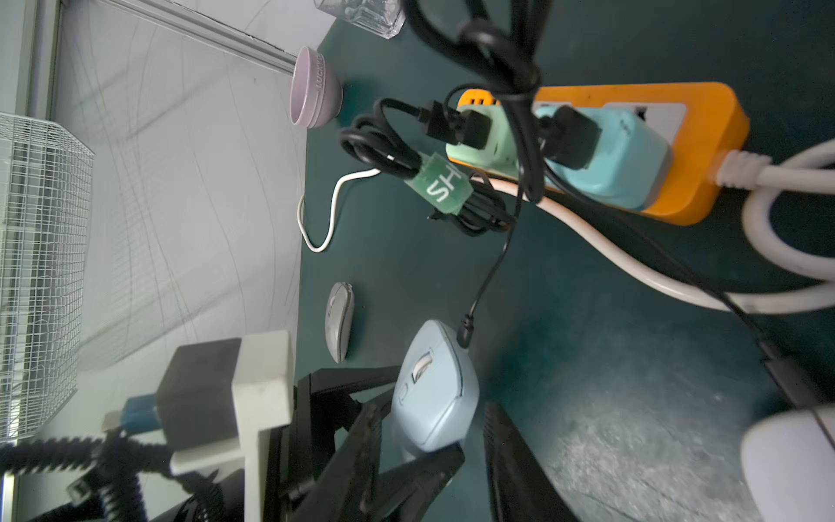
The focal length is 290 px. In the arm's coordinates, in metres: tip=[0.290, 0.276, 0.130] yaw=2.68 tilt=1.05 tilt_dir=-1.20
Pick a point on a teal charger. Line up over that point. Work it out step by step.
Teal charger: pixel (624, 172)
Going straight down, the gripper lands at: (595, 373)
Offset right in the picture ~ 0.046 m
Offset up in the picture ~ 0.079 m
Picture right, in the arm's axes = (cos(yaw), sin(yaw)) = (cos(2.68), sin(2.68)) = (-0.895, 0.445)
Picture up, in the arm's axes = (-sin(yaw), cos(yaw)) = (-0.445, -0.895)
Move = offset right * picture right + offset up * picture up = 0.046 * (-0.895, 0.445) + 0.079 * (-0.445, -0.895) = (-0.076, -0.050) m
Goal = tip + move = (0.290, 0.276) + (-0.076, -0.050) = (0.214, 0.226) m
Distance to move = sqrt((-0.076)**2 + (-0.050)**2) = 0.091 m
Lined up to begin with (within 0.02 m)? 0.091 >= 0.02, so no
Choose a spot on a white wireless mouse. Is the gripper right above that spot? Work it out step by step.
White wireless mouse: pixel (340, 299)
Going straight down, the gripper lands at: (595, 373)
Offset right in the picture ~ -0.322 m
Offset up in the picture ~ 0.042 m
Picture right, in the arm's axes = (cos(yaw), sin(yaw)) = (cos(2.68), sin(2.68)) = (-0.895, 0.445)
Picture up, in the arm's axes = (-sin(yaw), cos(yaw)) = (-0.445, -0.895)
Move = offset right * picture right + offset up * picture up = -0.322 * (-0.895, 0.445) + 0.042 * (-0.445, -0.895) = (0.270, -0.181) m
Goal = tip + move = (0.290, 0.276) + (0.270, -0.181) = (0.560, 0.095) m
Distance to move = sqrt(0.270**2 + (-0.181)**2) = 0.325 m
Lined up (within 0.02 m)? 0.325 >= 0.02, so no
